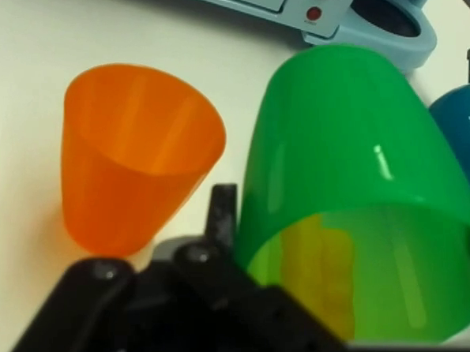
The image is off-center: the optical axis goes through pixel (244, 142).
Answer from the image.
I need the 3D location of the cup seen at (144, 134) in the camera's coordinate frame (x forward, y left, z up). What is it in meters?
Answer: (0.304, 0.052, 0.003)
